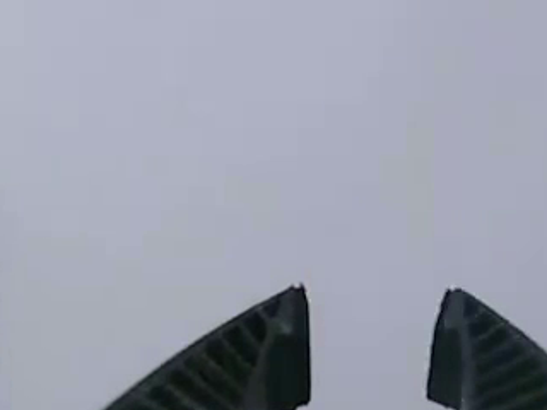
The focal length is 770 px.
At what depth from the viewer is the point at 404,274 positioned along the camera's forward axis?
0.428 meters

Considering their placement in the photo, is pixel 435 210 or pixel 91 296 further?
pixel 91 296

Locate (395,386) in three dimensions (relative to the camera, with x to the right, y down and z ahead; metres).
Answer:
(0.069, 0.103, 0.444)

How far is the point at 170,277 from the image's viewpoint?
1.685ft

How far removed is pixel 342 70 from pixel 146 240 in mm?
180

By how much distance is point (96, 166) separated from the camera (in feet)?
1.735

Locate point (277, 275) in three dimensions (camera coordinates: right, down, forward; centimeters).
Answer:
(0.3, 4.2, 47.1)

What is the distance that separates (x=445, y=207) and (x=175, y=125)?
18.1cm

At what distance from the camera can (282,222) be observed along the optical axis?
461mm

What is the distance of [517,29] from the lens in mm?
373

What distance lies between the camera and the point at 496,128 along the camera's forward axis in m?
0.387

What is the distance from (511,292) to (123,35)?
11.27 inches

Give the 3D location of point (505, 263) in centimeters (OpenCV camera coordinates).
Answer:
(12.0, 3.1, 39.7)

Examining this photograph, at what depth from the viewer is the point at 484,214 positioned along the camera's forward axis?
398 mm

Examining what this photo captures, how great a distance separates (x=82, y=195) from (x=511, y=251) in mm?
292

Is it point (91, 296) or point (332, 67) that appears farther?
point (91, 296)

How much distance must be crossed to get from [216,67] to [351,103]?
92mm

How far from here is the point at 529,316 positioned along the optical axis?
39.6cm

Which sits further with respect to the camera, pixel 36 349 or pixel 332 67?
pixel 36 349

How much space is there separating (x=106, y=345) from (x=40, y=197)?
0.372ft

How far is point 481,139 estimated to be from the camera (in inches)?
15.42
